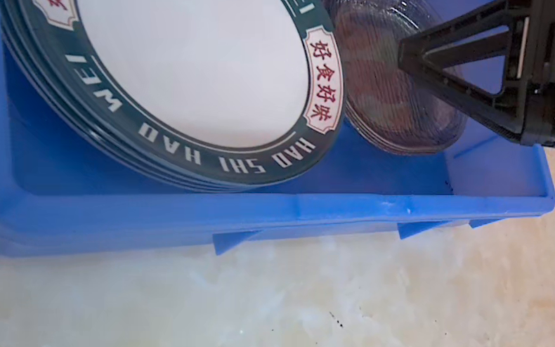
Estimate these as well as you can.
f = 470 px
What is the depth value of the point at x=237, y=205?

Roughly 20.2 centimeters

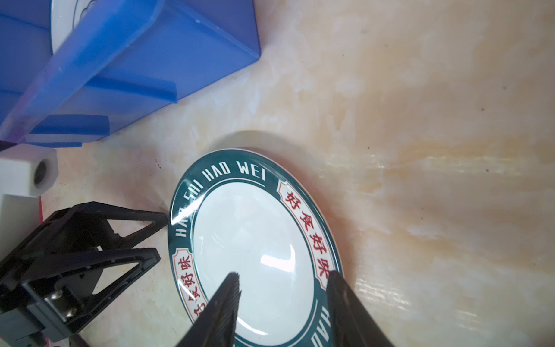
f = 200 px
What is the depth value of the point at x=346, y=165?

Roughly 13.4 centimeters

